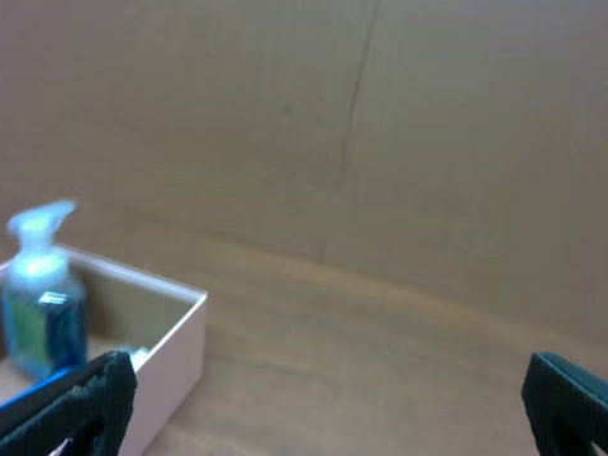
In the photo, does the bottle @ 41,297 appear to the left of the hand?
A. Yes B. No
A
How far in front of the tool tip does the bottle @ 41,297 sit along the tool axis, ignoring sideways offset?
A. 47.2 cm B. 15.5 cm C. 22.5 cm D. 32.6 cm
C
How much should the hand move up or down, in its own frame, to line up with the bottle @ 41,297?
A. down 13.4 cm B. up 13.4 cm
A
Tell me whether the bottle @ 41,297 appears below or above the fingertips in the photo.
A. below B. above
B
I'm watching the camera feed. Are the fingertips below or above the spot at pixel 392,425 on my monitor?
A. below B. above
B
